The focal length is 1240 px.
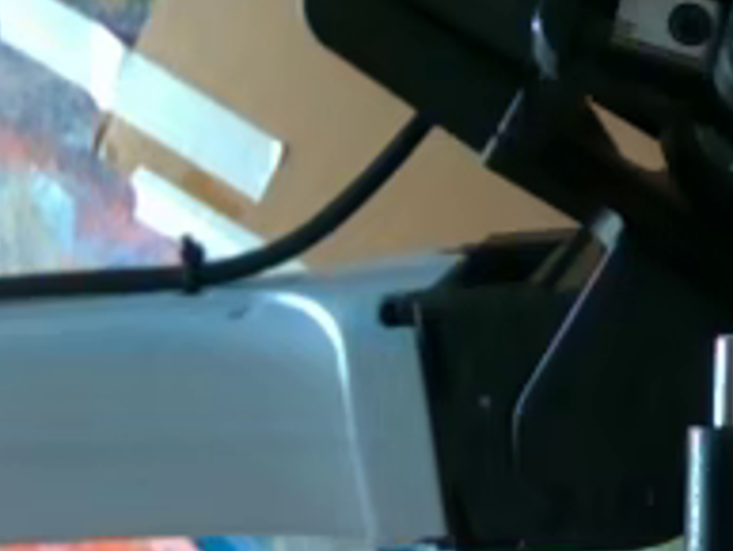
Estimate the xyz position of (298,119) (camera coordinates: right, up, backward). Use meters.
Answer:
(-0.041, 0.105, -0.871)

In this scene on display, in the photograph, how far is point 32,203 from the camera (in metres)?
0.999

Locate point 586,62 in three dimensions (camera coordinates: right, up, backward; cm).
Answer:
(2.9, 2.8, -16.3)

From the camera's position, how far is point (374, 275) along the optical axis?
0.934 feet

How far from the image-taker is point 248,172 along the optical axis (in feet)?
2.953

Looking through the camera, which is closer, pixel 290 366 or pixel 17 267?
pixel 290 366

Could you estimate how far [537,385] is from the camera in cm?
23.5

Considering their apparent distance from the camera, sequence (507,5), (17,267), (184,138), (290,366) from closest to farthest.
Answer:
(507,5) → (290,366) → (184,138) → (17,267)

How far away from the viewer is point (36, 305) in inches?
11.87

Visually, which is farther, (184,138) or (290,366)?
(184,138)

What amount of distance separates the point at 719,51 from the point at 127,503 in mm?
191

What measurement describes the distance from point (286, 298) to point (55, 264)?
0.761 metres

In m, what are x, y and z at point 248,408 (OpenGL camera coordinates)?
(-0.023, -0.028, -0.275)

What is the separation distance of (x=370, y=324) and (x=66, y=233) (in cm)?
76.9

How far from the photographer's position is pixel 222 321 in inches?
10.93

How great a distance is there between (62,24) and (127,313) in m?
0.690

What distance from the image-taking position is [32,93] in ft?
3.167

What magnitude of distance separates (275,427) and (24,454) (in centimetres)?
5.9

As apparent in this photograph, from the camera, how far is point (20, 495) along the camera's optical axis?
0.980 ft

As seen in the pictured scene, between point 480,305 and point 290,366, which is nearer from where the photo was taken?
point 480,305

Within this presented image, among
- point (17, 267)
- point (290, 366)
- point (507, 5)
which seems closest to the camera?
point (507, 5)

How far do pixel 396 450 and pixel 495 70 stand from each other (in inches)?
3.09

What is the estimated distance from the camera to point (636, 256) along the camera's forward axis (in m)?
0.236
